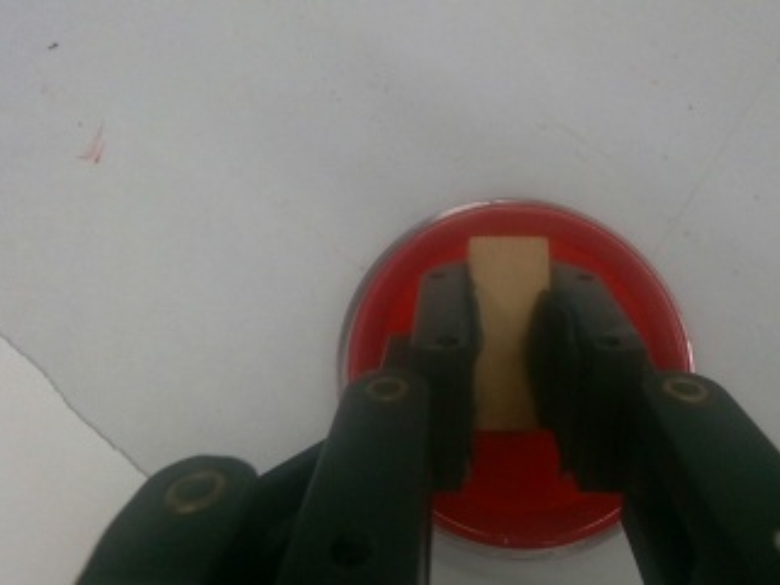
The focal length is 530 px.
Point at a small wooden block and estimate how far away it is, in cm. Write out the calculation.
Position in the image: (508, 262)
Opposite edges: (509, 237), (509, 430)
Size in the image = 430 - 237 = 193 px
Physical size: about 3.4 cm
Distance from the camera = focal length * physical size / size in the image = 530 * 3.4 / 193 = 9.3 cm
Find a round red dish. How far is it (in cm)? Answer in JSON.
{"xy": [517, 508], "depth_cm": 10.8}
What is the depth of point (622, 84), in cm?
15.5
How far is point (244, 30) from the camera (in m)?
0.153
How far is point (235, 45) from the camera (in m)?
0.152
